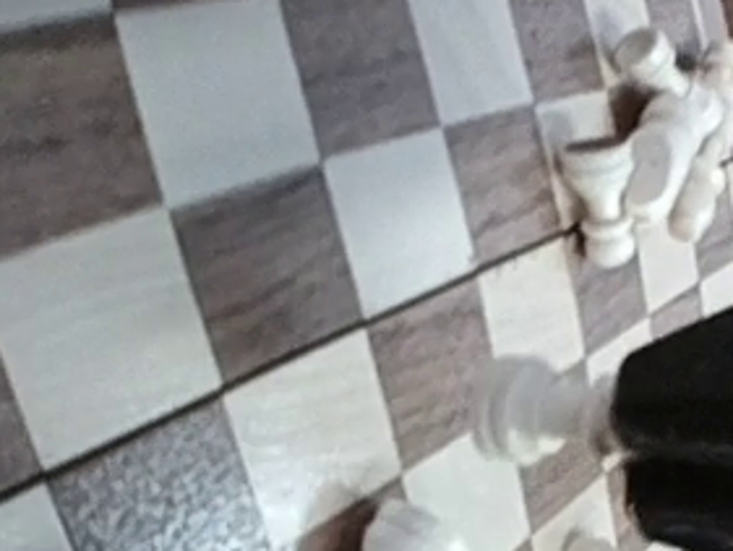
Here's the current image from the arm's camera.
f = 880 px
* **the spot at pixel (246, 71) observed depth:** 13.6 centimeters.
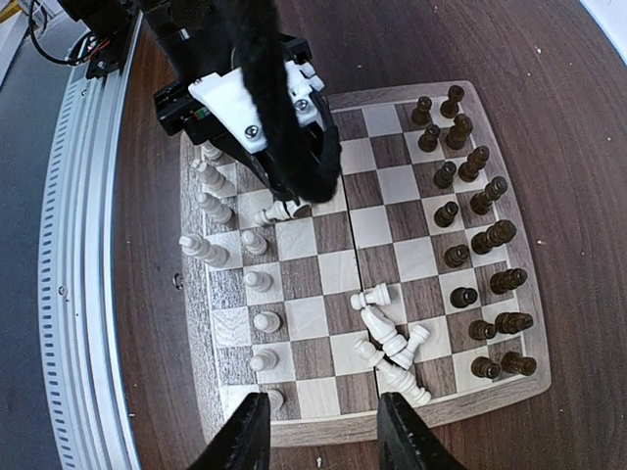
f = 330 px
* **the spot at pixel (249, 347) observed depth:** 23.9 centimeters.
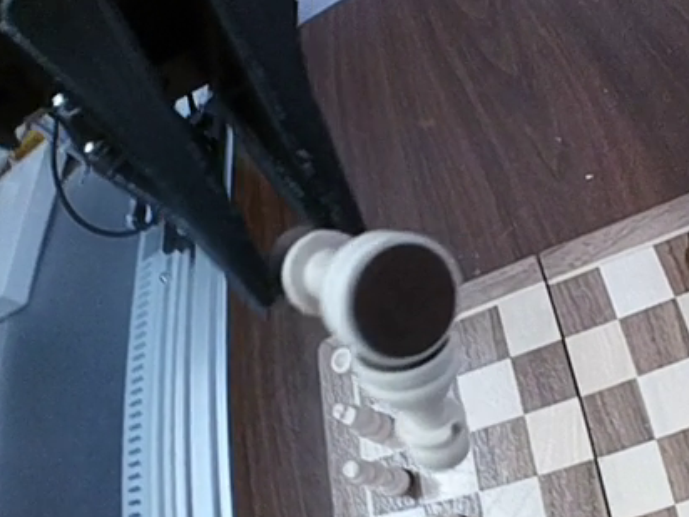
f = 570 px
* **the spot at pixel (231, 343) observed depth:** 42.8 centimeters.
